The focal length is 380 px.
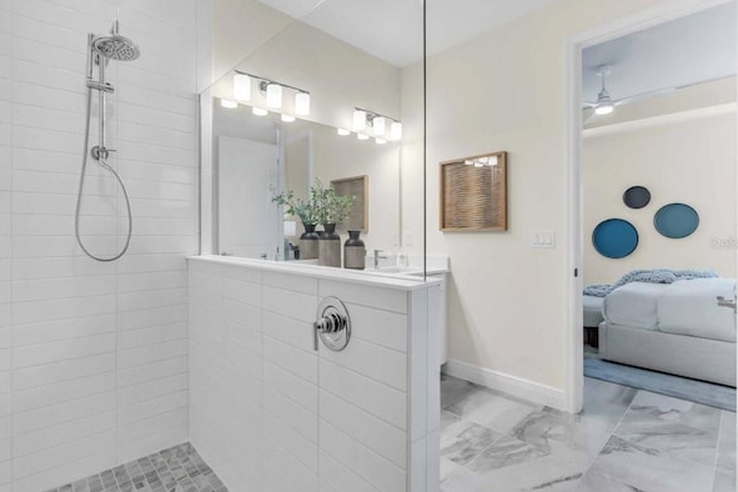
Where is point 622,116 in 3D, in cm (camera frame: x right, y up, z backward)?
(343, 175, -507)

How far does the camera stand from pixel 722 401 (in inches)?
97.1

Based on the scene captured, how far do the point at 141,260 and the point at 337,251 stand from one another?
4.13ft

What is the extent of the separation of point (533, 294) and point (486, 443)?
1.02 m

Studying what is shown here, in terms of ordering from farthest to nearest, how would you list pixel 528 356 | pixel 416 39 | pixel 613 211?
pixel 613 211, pixel 528 356, pixel 416 39

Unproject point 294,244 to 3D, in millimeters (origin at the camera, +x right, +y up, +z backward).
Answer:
(-300, 8, -1528)

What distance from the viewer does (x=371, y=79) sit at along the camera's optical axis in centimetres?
150

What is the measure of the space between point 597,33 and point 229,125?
223cm

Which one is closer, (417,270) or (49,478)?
(417,270)

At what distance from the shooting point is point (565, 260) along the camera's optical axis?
93.8 inches

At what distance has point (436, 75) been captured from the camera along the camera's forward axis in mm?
2350

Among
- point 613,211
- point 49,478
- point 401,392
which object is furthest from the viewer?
point 613,211

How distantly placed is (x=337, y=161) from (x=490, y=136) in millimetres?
1707

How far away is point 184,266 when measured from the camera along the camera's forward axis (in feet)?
6.99

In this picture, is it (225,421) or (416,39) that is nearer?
(416,39)

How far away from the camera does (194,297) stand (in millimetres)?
2080

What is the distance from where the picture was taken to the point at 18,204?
167cm

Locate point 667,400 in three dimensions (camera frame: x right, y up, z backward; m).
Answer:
(2.00, -1.03, -2.53)

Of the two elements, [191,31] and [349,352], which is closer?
[349,352]

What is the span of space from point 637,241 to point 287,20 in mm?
4979

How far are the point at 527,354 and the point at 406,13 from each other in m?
2.23

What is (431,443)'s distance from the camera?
3.20 ft

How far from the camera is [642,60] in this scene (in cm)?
338
